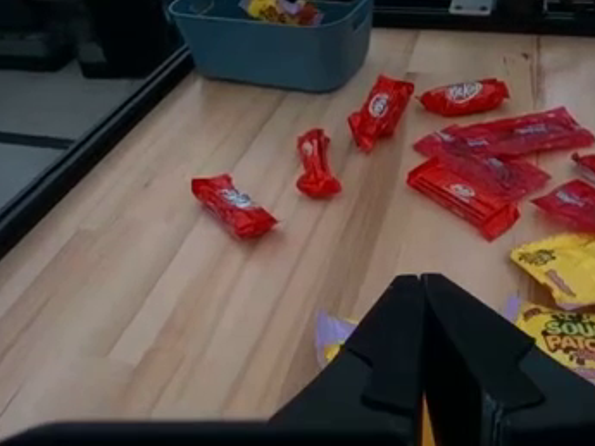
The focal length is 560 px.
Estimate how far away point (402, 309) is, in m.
0.09
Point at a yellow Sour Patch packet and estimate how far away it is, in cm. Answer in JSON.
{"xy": [590, 276], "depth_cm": 35.0}
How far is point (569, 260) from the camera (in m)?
0.36
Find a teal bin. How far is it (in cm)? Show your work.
Pixel: (245, 50)
Edges: (179, 27), (370, 37)
Apparent size = sqrt((370 - 179)^2 + (37 - 27)^2) = 191 px
Physical size ≈ 19.9 cm
Depth = focal length * physical size / apparent size = 560 * 19.9 / 191 = 58.3 cm
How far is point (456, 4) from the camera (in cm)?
69.6
